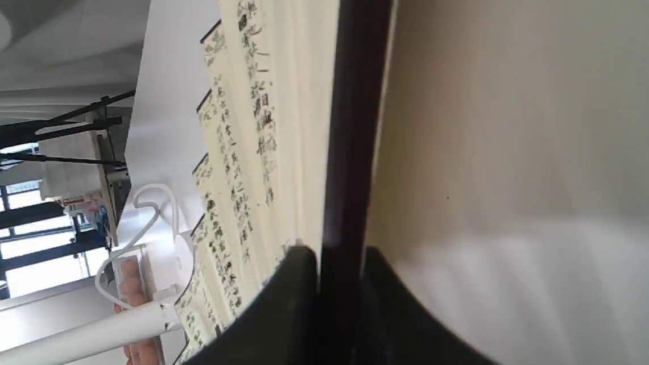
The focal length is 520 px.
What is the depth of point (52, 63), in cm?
223.1
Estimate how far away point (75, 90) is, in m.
2.534
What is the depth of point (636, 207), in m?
0.112
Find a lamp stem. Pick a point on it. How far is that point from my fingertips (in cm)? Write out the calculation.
Where the fingertips would meet: at (332, 285), depth ~ 12.1 cm
Lamp stem: at (65, 340), depth ~ 44.9 cm
Forward = object depth - fingertip depth = 44.9 - 12.1 = 32.8 cm
Right of the fingertips ~ -23.0 cm
Down from the fingertips ~ 12.7 cm
Straight-line distance = sqrt(forward**2 + right**2 + down**2) = sqrt(32.8**2 + (-23.0)**2 + 12.7**2) = 42.0 cm
